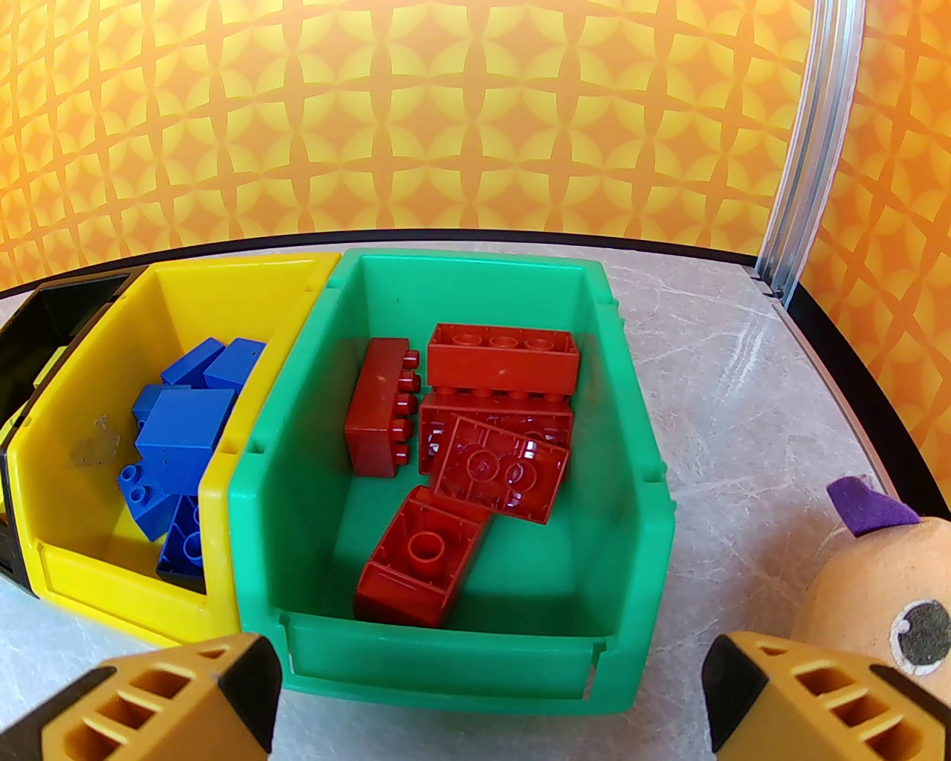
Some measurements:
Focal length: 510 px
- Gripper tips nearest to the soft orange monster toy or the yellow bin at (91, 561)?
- The soft orange monster toy
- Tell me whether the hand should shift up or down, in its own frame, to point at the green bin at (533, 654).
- Down
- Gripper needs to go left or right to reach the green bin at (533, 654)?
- Right
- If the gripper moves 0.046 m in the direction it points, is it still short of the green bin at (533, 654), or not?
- Nope
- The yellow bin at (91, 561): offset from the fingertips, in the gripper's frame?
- 0.146 m to the left; 0.025 m down; 0.034 m forward
